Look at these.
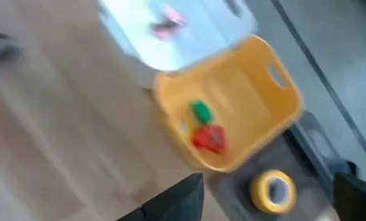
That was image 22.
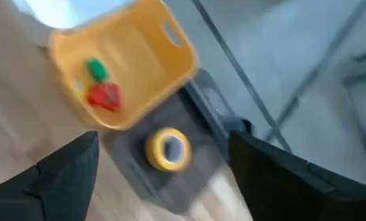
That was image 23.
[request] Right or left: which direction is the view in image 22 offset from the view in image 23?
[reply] left
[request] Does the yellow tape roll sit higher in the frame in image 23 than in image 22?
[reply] yes
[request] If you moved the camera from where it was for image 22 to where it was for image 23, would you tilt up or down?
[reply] down
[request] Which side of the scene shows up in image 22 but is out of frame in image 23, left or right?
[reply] left
